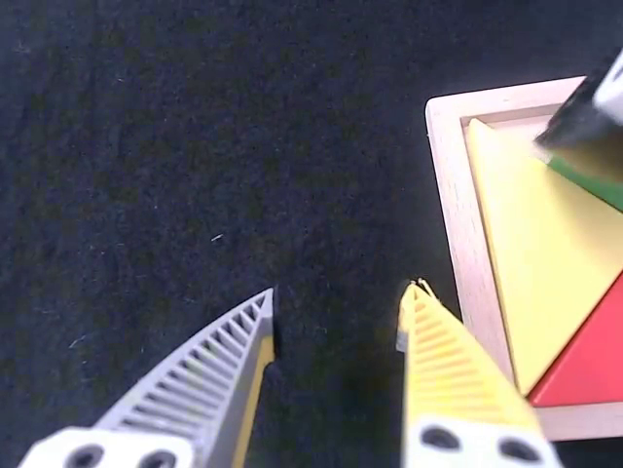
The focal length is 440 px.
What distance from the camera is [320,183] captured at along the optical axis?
6.51 inches

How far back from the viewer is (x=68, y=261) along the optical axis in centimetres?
16.8

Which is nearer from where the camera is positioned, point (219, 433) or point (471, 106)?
point (219, 433)

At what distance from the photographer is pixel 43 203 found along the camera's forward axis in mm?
177

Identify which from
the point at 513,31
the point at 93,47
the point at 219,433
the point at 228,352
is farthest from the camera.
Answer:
the point at 93,47

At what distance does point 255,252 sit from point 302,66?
3.14 inches

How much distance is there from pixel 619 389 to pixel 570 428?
0.019 m

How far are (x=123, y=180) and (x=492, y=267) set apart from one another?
0.461 ft

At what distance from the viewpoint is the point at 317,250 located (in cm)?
15.8

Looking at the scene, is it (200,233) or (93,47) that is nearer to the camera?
(200,233)

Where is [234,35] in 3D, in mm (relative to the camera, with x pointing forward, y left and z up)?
(191, 29, 83)

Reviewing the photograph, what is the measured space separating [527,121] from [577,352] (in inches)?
3.19

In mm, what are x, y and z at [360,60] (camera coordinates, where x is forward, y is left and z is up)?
(180, -24, 68)

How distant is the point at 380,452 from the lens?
13.7 centimetres

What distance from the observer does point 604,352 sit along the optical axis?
133 mm

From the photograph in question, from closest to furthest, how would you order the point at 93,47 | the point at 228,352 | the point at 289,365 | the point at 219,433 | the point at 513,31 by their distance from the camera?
the point at 219,433 < the point at 228,352 < the point at 289,365 < the point at 513,31 < the point at 93,47

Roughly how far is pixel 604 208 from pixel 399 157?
70mm

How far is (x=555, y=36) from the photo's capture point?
0.570ft

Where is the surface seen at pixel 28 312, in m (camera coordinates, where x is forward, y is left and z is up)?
(0.164, 0.100, -0.031)

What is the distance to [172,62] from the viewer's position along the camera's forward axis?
0.191 metres

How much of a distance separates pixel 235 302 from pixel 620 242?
0.130 m

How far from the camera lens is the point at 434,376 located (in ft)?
0.312
